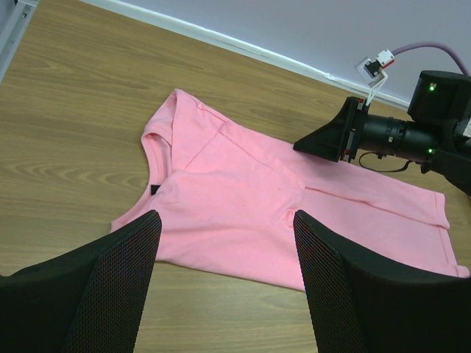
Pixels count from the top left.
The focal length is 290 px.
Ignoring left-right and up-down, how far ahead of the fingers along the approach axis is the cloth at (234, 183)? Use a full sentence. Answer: Along the tool axis, the cloth at (234, 183) sits beyond the tool tip by 186 mm.
